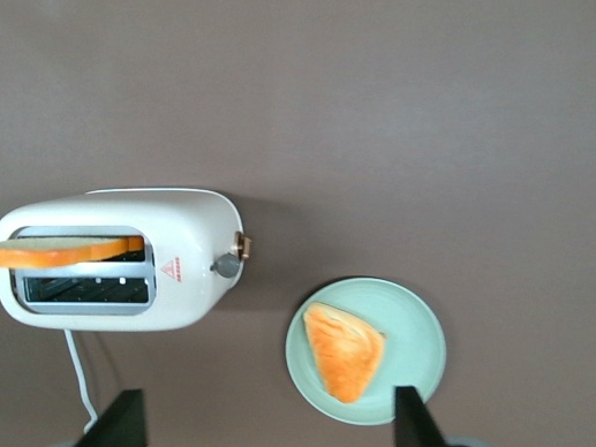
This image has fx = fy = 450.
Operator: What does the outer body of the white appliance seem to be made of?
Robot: Glossy plastic or painted metal
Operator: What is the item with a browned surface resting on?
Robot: A pale green plate
Operator: What's the z-distance of the plate near (x=423, y=348) from the camera, in cm? Answer in JSON.
Robot: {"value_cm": 56}
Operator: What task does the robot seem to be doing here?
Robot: Toasting or serving bread
Operator: Depth reading at the small grey toaster button near (x=228, y=264), in cm? Answer in JSON.
Robot: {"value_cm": 44}
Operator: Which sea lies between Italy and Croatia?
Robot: The Adriatic Sea lies between Italy and Croatia.
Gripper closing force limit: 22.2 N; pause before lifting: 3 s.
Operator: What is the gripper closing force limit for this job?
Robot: 22.2 N
